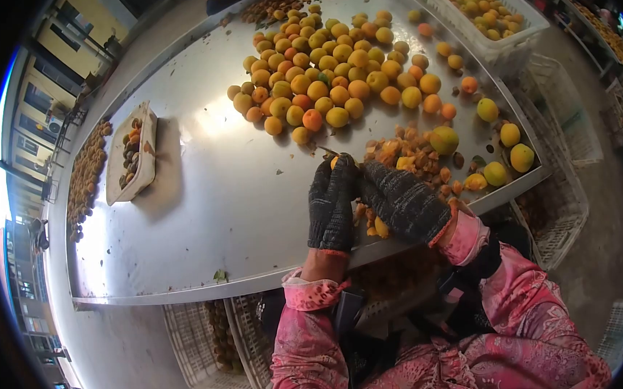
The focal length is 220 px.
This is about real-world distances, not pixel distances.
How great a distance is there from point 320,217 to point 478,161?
0.324m

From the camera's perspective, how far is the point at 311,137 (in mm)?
427

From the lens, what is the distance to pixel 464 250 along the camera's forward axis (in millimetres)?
210

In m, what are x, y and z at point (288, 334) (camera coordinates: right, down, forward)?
(-0.036, 0.191, 0.260)

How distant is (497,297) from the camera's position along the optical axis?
194 millimetres

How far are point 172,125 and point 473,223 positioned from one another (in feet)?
2.545

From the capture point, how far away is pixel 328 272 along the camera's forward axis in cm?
26.5

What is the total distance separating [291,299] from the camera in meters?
0.271

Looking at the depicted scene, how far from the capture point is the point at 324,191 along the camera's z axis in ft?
0.935

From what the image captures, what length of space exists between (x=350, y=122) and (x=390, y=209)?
0.259 meters

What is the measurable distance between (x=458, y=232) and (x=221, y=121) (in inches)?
260.23

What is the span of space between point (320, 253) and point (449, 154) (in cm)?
29.2

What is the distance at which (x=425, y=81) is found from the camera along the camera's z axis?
1.199ft

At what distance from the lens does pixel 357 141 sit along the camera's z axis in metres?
0.444

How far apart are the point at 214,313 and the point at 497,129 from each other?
110.9cm

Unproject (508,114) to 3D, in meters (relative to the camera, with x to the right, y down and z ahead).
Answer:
(0.404, -0.167, 0.301)

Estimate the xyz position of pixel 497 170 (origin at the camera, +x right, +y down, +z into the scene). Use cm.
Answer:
(32.7, -4.1, 28.9)

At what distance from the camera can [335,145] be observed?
45.1cm
